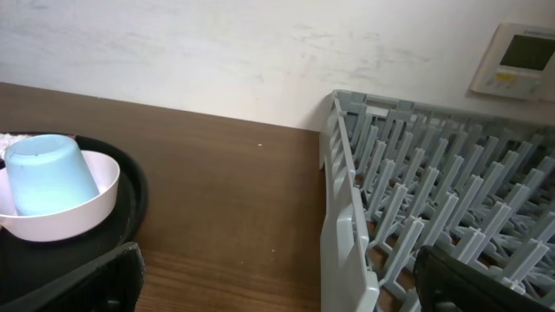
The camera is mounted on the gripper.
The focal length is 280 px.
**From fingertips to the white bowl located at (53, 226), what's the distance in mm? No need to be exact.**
268

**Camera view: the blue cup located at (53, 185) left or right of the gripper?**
left

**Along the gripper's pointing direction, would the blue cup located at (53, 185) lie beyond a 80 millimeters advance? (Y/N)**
Y.

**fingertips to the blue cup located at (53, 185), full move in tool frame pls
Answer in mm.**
207 to the left, 62 down and 150 forward

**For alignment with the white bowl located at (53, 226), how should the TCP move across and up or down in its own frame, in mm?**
209 to the left and 99 down

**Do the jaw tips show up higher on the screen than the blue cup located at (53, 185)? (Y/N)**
N.

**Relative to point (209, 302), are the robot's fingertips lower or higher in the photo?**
Higher.

